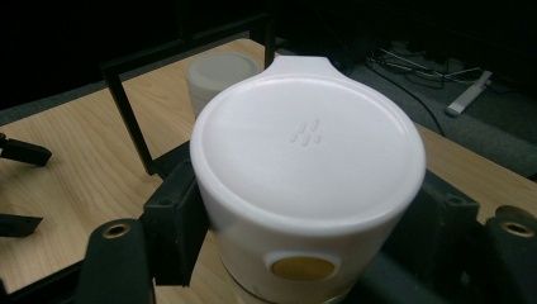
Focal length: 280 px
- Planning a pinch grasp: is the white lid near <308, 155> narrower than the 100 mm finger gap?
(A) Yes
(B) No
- (A) Yes
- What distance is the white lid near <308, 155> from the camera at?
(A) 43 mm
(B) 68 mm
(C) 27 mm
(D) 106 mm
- (B) 68 mm
